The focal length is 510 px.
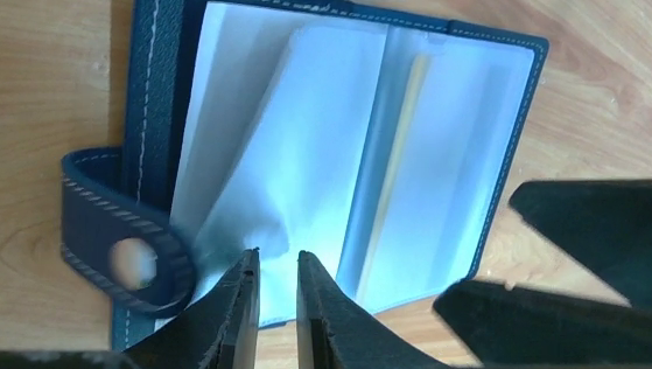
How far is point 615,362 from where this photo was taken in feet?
0.354

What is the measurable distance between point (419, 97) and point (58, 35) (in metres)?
0.103

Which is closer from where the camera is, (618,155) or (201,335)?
(201,335)

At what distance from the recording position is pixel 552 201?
6.89 inches

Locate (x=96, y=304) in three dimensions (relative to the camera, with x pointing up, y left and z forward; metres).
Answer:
(-0.031, 0.060, 0.126)

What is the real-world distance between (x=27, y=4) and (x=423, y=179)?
0.125m

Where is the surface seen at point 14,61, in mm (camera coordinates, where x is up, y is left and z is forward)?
(25, 63, 97)

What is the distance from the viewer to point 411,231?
177mm

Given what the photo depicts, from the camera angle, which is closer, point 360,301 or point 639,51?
point 360,301

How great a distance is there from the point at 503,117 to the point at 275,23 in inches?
4.05

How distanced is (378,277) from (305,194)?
49mm

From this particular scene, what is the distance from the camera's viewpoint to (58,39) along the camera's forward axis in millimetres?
100

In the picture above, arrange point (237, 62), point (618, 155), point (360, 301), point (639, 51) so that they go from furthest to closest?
point (618, 155), point (639, 51), point (360, 301), point (237, 62)

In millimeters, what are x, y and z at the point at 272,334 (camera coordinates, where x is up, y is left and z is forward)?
(-52, 19, 172)

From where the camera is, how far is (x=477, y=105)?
180mm

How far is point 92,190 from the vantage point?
3.90 inches

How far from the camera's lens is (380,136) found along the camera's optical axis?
0.508ft

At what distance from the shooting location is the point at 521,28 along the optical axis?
0.648 feet

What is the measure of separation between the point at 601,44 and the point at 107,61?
218 mm

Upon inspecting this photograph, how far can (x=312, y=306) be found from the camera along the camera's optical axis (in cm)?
9.9

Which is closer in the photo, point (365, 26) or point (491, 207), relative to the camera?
point (365, 26)

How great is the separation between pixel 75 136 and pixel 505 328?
0.361 ft

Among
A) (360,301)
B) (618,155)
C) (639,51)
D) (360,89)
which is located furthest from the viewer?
(618,155)
